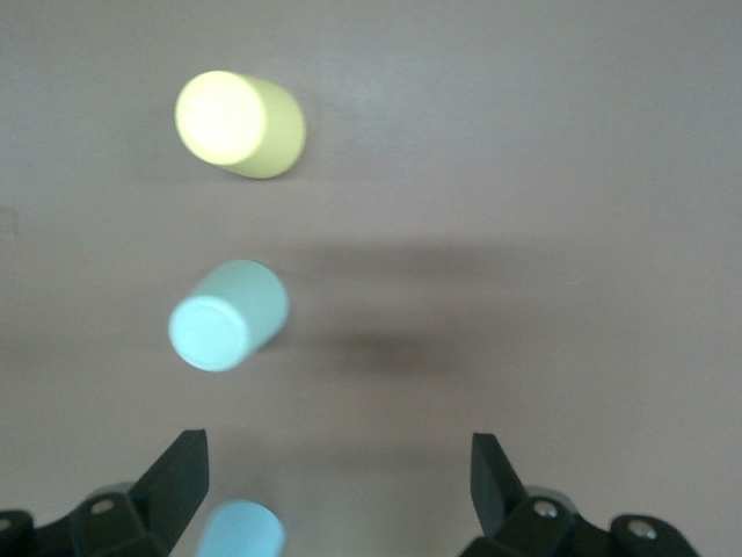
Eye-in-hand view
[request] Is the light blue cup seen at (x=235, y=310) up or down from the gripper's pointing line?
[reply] up
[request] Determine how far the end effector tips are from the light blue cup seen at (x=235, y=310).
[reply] 177 mm
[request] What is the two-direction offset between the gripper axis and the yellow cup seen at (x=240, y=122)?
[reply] left: 70 mm, up: 143 mm
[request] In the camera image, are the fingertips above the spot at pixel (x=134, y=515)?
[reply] yes
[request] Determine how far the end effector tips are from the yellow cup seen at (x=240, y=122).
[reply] 207 mm
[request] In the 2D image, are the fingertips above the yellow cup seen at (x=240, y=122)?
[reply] no
